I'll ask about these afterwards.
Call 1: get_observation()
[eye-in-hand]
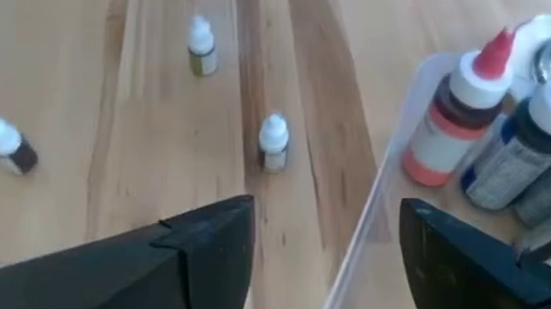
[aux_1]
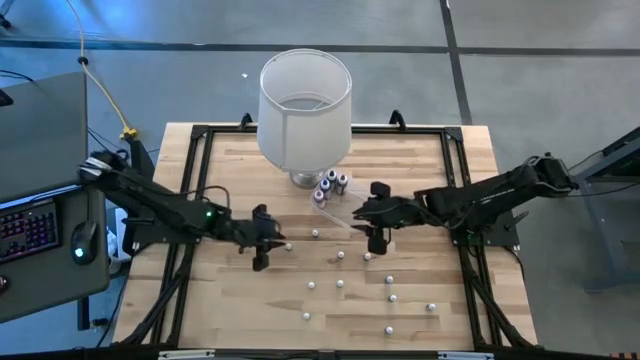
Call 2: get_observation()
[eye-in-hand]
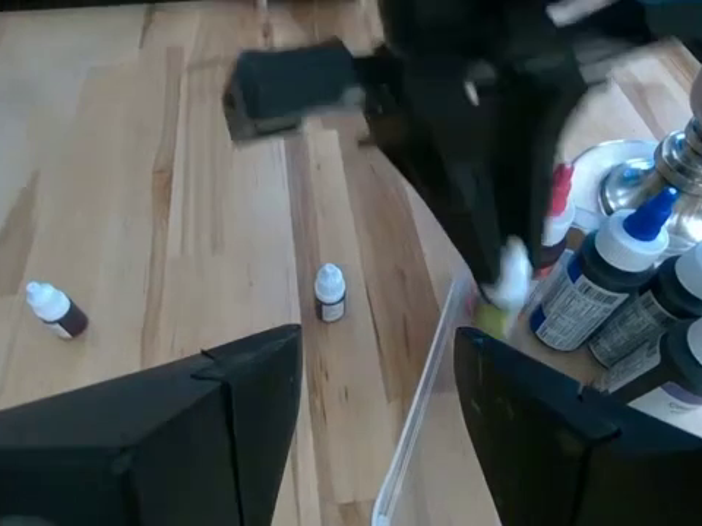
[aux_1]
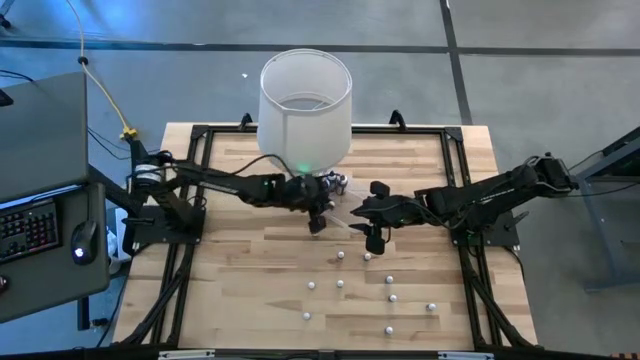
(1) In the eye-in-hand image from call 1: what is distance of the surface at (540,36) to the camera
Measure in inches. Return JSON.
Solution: {"result_in": 12.3}
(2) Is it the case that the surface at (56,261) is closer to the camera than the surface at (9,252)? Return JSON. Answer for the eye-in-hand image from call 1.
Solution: {"result": true}
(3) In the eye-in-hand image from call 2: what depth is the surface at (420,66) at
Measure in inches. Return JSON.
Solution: {"result_in": 6.0}
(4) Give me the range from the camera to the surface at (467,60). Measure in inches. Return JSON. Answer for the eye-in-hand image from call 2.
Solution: {"result_in": 6.4}
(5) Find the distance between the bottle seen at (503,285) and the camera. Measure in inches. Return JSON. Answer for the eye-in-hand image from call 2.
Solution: {"result_in": 7.3}
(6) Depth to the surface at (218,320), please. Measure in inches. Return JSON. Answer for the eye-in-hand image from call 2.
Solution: {"result_in": 11.4}
